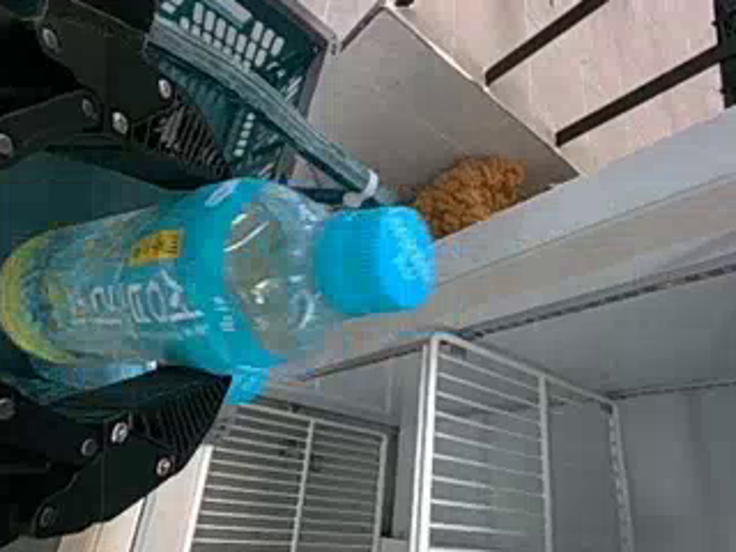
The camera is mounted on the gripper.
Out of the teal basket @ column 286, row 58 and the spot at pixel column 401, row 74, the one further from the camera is the spot at pixel column 401, row 74.
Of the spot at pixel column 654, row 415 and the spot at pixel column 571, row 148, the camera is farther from the spot at pixel column 571, row 148.
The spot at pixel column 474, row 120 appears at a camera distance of 119.1 cm.
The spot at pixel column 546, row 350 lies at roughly 47.1 cm from the camera.
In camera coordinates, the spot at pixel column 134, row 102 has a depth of 13.4 cm.
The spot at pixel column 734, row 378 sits 49.9 cm from the camera.
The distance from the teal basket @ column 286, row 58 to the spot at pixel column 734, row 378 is 53.6 cm.
